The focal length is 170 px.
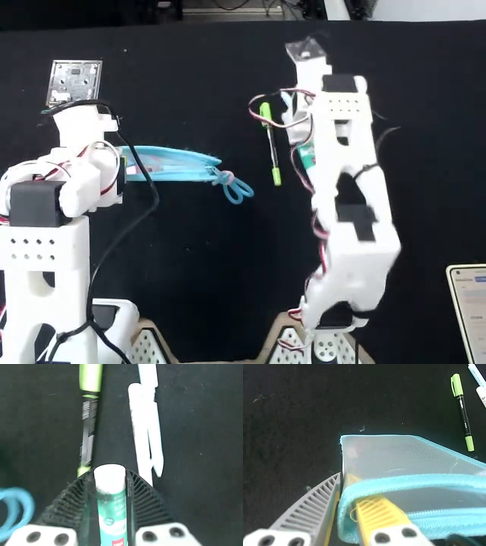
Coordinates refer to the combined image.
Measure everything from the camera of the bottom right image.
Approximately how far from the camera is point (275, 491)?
11.01 inches

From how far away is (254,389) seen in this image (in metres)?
0.30

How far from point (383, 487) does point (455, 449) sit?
0.772 feet

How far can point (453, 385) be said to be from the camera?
30.5 cm

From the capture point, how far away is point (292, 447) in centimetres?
28.9

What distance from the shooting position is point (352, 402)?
0.30 metres

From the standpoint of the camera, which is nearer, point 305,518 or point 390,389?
point 305,518

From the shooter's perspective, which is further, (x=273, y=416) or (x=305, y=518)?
(x=273, y=416)

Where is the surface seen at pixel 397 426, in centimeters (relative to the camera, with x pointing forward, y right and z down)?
(29.4, 6.3, -4.5)

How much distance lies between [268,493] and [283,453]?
6.8 centimetres

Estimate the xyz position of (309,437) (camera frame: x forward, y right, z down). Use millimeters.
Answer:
(291, -86, -27)

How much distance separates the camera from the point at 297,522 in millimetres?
86

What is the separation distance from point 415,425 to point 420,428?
11mm

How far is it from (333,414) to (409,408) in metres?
0.13

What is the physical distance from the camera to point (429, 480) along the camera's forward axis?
11.3cm

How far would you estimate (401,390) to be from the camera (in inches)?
11.94
